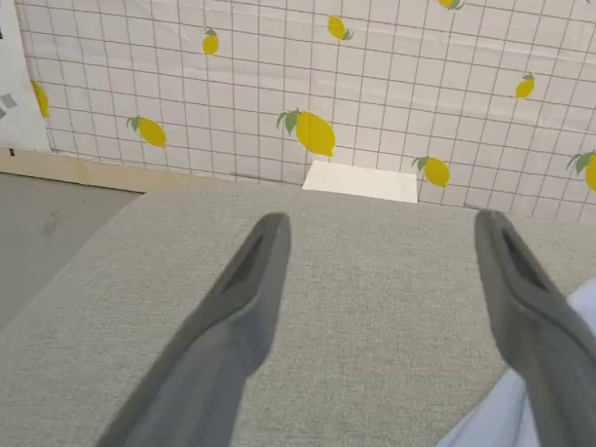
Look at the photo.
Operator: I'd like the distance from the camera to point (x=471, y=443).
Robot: 9.5 in
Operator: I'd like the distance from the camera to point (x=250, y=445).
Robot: 9.7 in
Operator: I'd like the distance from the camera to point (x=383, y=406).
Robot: 10.3 in
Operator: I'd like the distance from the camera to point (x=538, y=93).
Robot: 30.8 in
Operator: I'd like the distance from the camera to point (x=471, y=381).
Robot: 10.7 in
